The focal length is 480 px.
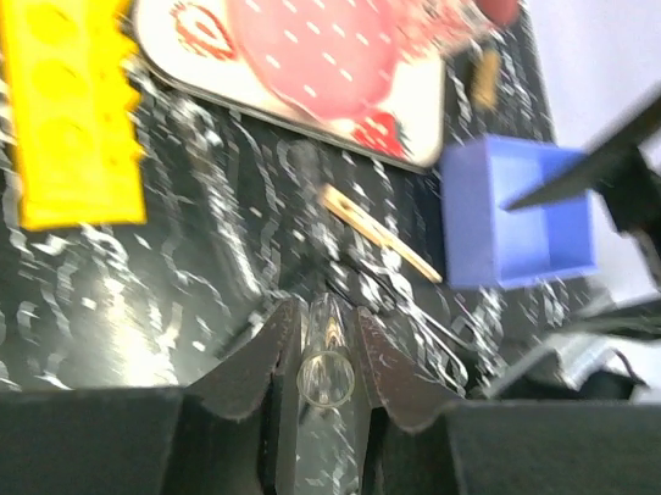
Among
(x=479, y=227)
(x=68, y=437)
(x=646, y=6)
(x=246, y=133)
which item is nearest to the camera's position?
(x=68, y=437)

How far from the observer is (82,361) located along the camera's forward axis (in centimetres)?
34.1

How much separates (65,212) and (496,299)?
51.1 cm

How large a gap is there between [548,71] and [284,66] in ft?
1.644

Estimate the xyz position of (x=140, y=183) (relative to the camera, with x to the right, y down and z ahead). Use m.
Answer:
(-0.148, -0.050, 0.373)

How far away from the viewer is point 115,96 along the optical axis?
13.83 inches

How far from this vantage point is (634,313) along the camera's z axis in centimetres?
28.1

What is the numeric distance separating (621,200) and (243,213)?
296mm

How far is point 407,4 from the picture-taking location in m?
0.495

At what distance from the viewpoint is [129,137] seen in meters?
0.356

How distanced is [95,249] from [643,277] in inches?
31.85

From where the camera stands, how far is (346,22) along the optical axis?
0.488 meters

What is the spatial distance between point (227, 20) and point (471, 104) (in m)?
0.342

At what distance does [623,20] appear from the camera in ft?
2.243

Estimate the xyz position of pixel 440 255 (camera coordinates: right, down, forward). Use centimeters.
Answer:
(13.2, 1.0, 56.9)

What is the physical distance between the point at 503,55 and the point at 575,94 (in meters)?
0.178

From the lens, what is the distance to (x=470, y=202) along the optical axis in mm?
541

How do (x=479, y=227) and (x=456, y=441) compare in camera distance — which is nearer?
(x=456, y=441)

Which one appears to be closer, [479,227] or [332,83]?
[332,83]

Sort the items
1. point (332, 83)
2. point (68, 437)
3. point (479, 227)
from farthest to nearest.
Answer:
point (479, 227), point (332, 83), point (68, 437)

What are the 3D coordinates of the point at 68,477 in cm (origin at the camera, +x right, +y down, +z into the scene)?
(-1.7, 1.5, 3.1)

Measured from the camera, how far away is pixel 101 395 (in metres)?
0.034

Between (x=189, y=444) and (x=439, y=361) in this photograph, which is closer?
(x=189, y=444)
